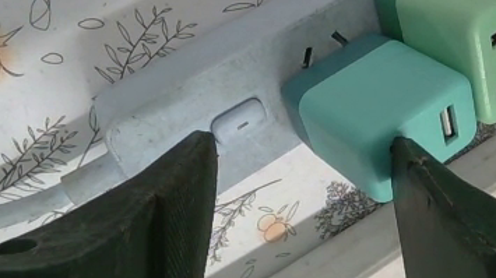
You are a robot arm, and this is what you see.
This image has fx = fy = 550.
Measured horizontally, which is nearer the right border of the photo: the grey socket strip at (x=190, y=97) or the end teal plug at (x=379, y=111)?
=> the end teal plug
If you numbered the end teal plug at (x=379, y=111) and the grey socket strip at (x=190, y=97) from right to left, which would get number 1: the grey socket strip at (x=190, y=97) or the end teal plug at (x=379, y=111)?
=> the end teal plug
